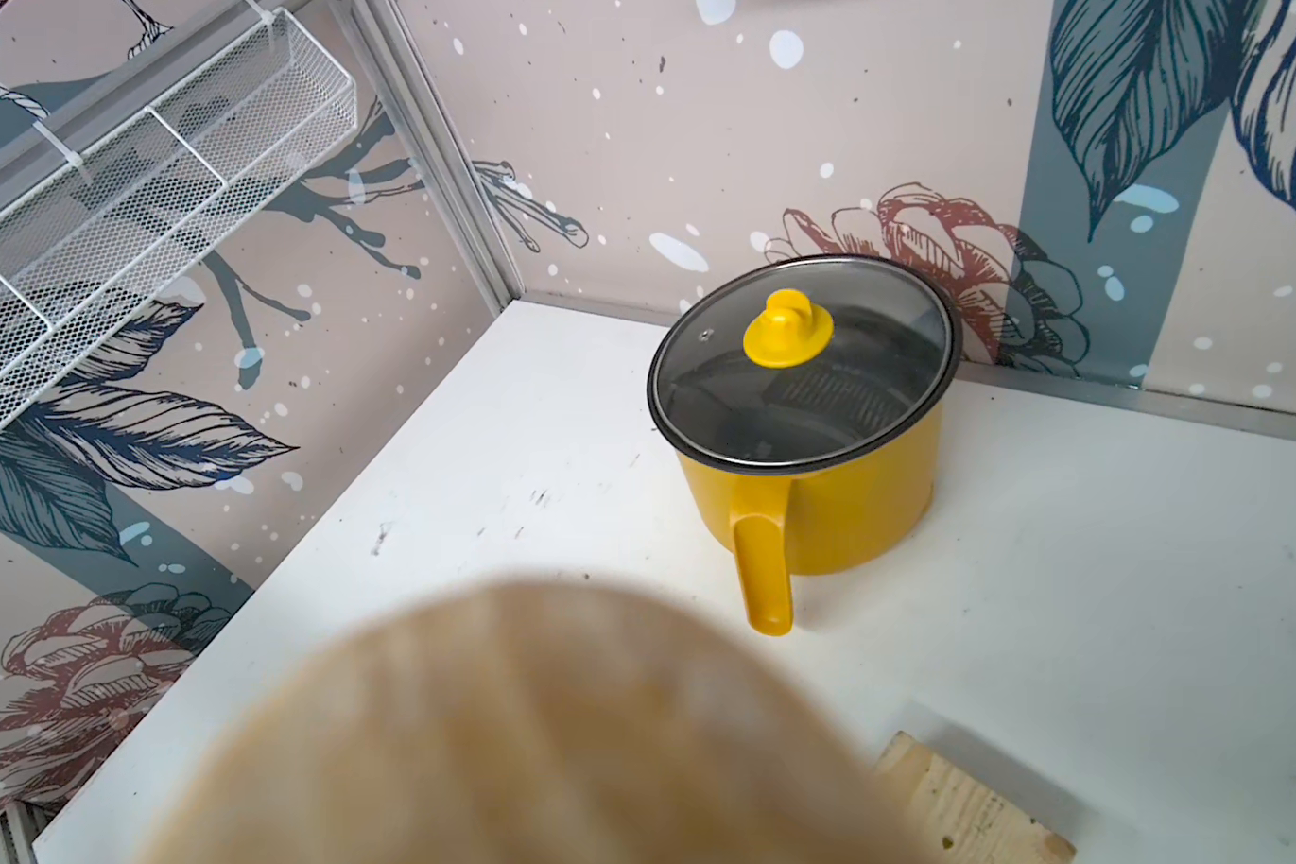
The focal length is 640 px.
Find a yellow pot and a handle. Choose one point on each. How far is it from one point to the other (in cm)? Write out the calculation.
Yellow pot: at (803, 371), depth ≈ 35.9 cm
Handle: at (760, 493), depth ≈ 33.9 cm
Difference in the image plane ≈ 7.2 cm
Depth difference = 35.9 − 33.9 = 2.0 cm
Distance = √(difference in the image plane² + depth difference²) = √(7.2² + 2.0²) = 7.5 cm
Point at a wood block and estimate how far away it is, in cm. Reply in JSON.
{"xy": [1006, 860], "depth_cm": 27.9}
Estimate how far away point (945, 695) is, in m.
0.359
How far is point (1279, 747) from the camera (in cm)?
29.5
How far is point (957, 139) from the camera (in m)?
0.409
